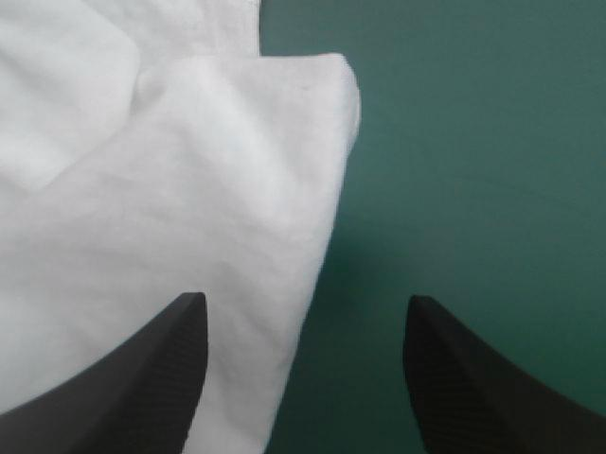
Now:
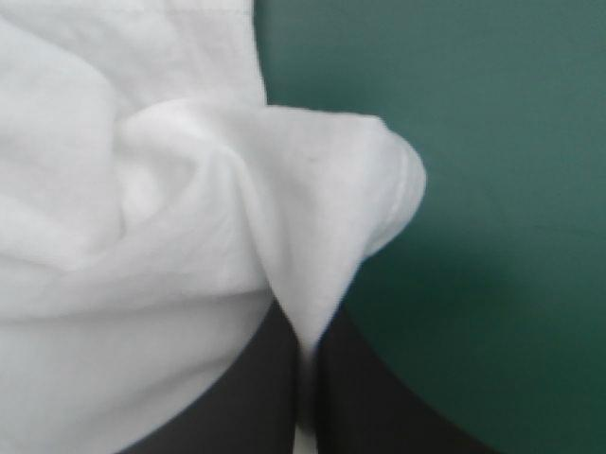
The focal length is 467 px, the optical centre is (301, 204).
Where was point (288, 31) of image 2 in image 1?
[274, 18]
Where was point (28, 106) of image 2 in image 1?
[63, 61]
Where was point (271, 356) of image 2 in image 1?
on the gripper
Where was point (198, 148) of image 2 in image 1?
[201, 102]
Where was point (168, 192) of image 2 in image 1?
[174, 138]
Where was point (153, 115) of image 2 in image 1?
[166, 76]
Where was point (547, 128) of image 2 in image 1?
[458, 99]
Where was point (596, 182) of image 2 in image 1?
[492, 139]
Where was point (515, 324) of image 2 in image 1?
[440, 248]
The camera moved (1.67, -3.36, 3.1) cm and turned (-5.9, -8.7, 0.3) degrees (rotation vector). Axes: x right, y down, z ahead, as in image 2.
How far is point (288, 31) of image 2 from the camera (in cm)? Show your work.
In image 1: (274, 18)
Lens distortion: small
Corrected for the turn = (274, 18) rotated by (5.9, 8.7, -0.3) degrees = (344, -41)
Disparity in y = -41 - 31 = -72 px
Pixels from centre = -41 - 204 = -245 px
Depth = (focal length * move down - pixels from centre * move ahead) / disparity = (467 * (-3.36) - (-245) * 3.1) / (-72) = (-1569.12 - (-759.5)) / (-72) = -809.62 / (-72) = 11.2 cm
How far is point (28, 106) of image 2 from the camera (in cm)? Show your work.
In image 1: (63, 61)
Lens distortion: small
Corrected for the turn = (63, 61) rotated by (5.9, 8.7, -0.3) degrees = (139, 19)
Disparity in x = 139 - 28 = 111 px
Pixels from centre = 139 - 301 = -162 px
Depth = (focal length * move right - pixels from centre * move ahead) / disparity = (467 * 1.67 - (-162) * 3.1) / 111 = (779.89 - (-502.2)) / 111 = 1282.09 / 111 = 11.6 cm
